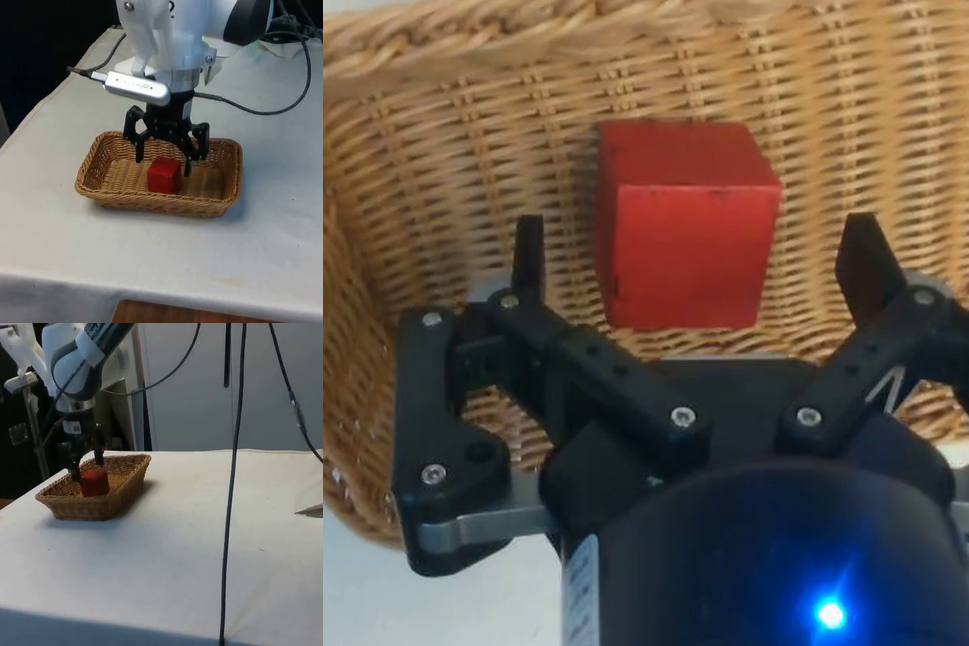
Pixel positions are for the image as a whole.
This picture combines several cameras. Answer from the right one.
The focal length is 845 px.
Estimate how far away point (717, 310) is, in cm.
26.9
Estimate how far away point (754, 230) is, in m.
0.26
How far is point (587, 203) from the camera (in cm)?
30.3
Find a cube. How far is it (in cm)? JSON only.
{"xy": [683, 221], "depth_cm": 25.1}
